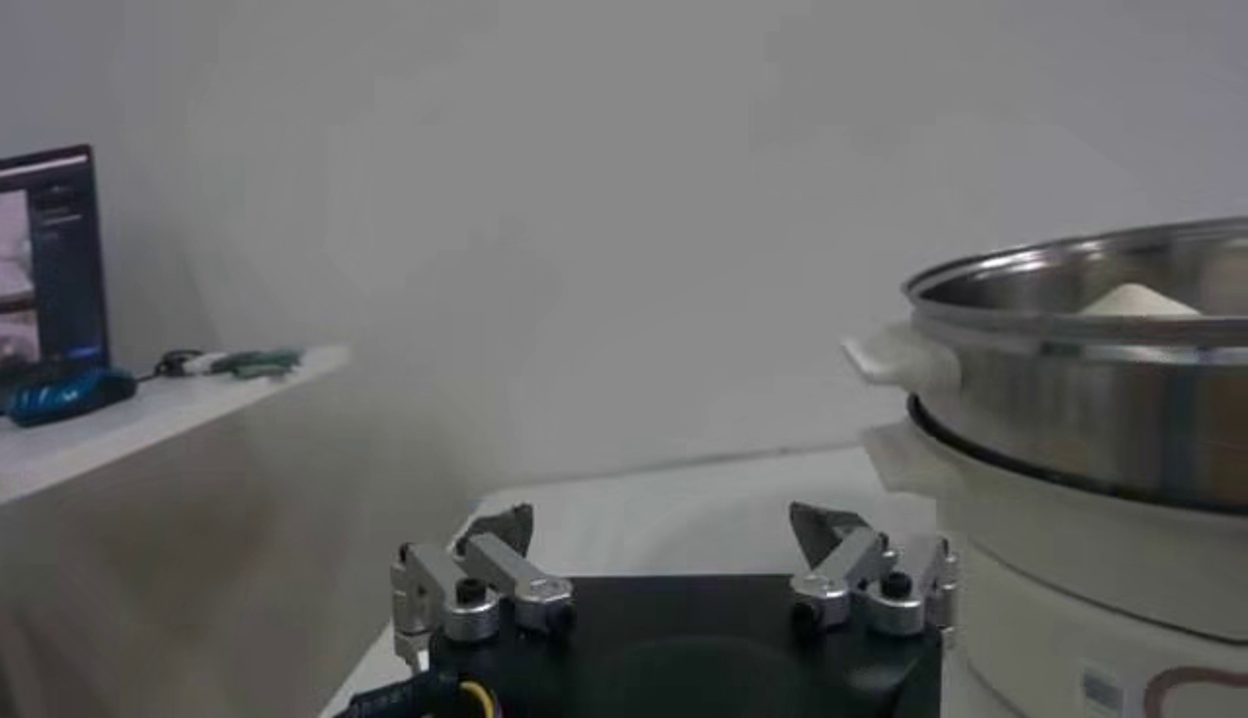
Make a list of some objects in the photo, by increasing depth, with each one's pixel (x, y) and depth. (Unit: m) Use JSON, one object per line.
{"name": "white electric steamer pot", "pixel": [1077, 408], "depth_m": 0.253}
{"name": "blue computer mouse", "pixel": [88, 391], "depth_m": 0.484}
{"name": "laptop", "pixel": [53, 322], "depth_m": 0.654}

